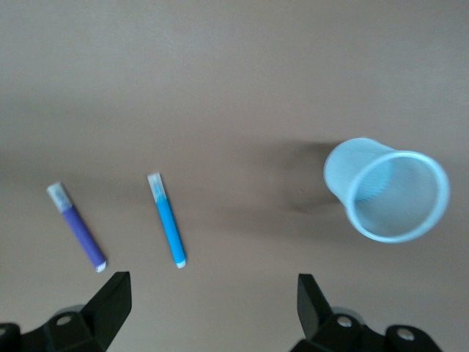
* **hand move to the blue marker located at (56, 191):** 22.1 centimetres to the left, 1.8 centimetres up, 20.6 centimetres forward
* **gripper line to the pale blue cup located at (393, 192), vertical (wrist cam):** 2.3 centimetres up
* **the pale blue cup located at (393, 192) approach depth from the jaw tips:** 16.6 centimetres
* **lateral move to align with the pale blue cup located at (393, 192):** 19.5 centimetres to the right
